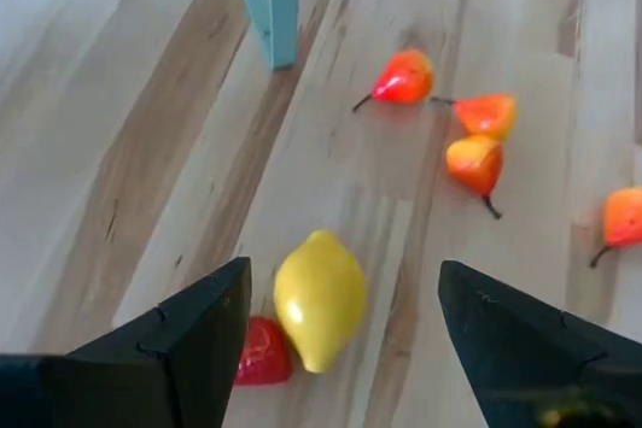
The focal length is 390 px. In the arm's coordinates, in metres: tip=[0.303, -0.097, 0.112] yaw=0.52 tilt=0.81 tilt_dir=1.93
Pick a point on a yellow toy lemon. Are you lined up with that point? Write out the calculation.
Yellow toy lemon: pixel (321, 279)
Where the gripper would land if lowered vertically: (311, 320)
Gap right in the picture: about 0.005 m
Gap up in the picture: about 0.018 m
Picture right, in the arm's axes = (cos(yaw), sin(yaw)) = (cos(0.52), sin(0.52)) = (0.868, 0.497)
Picture up, in the arm's axes = (-sin(yaw), cos(yaw)) = (-0.497, 0.868)
Move = gap right * picture right + gap up * picture up = 0.005 * (0.868, 0.497) + 0.018 * (-0.497, 0.868) = (-0.005, 0.018) m
Goal = tip + move = (0.303, -0.097) + (-0.005, 0.018) = (0.298, -0.079) m
Length of the move = sqrt((-0.005)^2 + 0.018^2) = 0.019 m
Lined up (within 0.02 m)? 0.019 < 0.02, so yes
